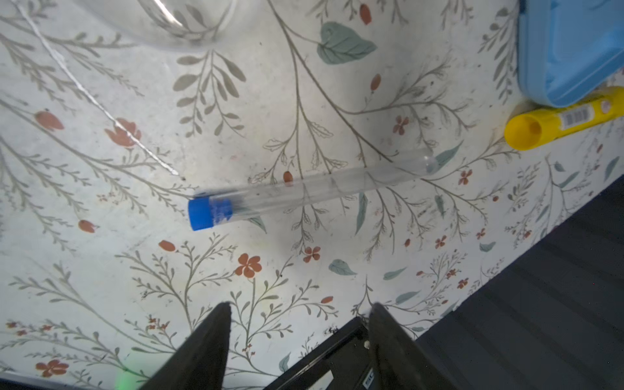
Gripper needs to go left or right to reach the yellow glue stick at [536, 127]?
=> Right.
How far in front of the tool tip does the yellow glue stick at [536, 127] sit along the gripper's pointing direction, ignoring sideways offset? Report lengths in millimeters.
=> 96 millimeters.
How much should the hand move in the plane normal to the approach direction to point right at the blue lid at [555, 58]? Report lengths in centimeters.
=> Right 17.9 centimeters, up 9.5 centimeters.
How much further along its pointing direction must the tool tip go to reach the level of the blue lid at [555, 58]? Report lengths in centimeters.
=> 11.0 centimeters.
